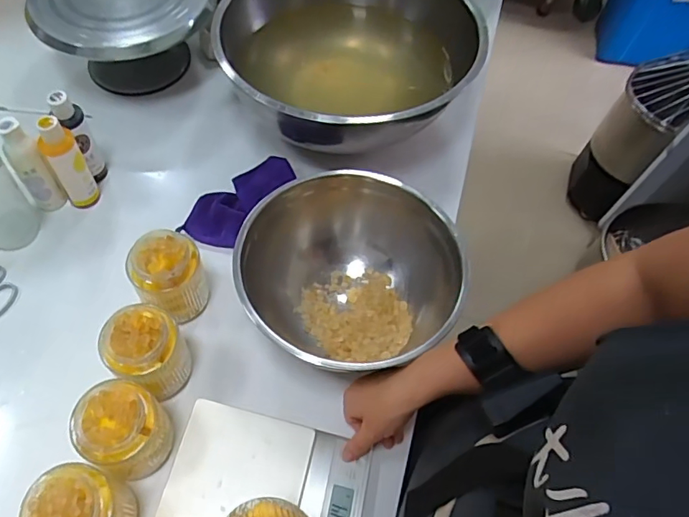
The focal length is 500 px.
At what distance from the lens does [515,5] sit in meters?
2.601

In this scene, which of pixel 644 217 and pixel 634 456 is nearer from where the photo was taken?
pixel 634 456

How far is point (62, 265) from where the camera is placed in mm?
685

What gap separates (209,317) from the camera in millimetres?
648

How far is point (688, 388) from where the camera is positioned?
261mm

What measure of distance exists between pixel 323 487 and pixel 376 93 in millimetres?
610

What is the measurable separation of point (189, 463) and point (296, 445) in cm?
11.7

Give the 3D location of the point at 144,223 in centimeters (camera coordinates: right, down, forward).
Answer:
(-33.0, -5.7, 77.9)

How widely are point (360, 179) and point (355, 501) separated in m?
0.377

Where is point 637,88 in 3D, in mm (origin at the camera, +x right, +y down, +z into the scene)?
(844, -493, 1667)

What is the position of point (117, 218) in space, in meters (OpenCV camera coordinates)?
(-0.361, -0.063, 0.747)

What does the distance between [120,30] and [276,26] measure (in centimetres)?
25.4

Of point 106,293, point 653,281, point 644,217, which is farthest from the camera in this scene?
point 644,217

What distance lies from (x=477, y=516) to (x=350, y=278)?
362 mm

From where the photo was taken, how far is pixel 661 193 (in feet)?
5.052

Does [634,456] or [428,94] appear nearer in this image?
[634,456]

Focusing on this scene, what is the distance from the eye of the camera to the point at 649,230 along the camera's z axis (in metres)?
1.489

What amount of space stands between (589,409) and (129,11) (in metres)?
0.829

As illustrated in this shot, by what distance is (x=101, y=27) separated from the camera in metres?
0.745

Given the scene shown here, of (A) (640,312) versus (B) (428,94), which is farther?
(B) (428,94)

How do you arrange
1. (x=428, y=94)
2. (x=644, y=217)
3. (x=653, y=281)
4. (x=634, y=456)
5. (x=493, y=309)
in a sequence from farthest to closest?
(x=493, y=309) → (x=644, y=217) → (x=428, y=94) → (x=653, y=281) → (x=634, y=456)

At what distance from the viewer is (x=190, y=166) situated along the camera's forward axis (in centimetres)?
83.2

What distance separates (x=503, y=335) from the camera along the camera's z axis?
0.468 meters
